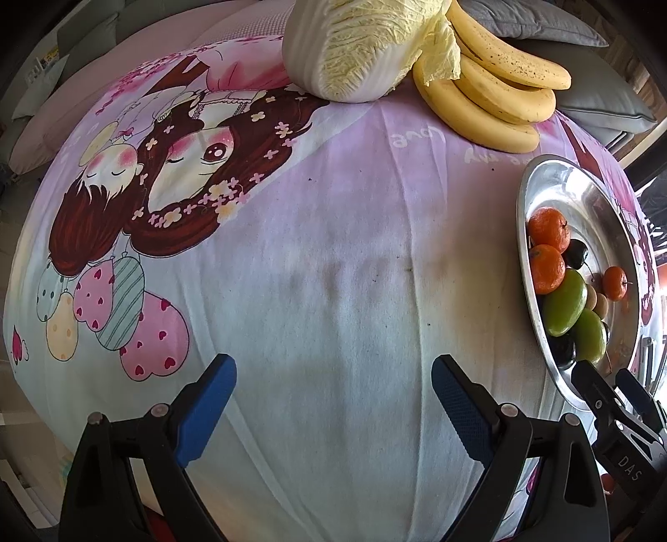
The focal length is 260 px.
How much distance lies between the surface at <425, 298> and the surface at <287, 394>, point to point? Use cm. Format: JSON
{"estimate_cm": 10.1}
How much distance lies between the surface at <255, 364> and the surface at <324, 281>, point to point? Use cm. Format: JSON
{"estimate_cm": 6.4}
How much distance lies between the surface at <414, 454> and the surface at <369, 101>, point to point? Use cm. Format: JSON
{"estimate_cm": 28.1}
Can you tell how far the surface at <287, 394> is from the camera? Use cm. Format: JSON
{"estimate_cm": 13.6}
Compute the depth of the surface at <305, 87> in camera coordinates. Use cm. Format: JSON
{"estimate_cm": 17.2}
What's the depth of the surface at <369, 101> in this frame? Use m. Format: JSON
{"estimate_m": 0.189}
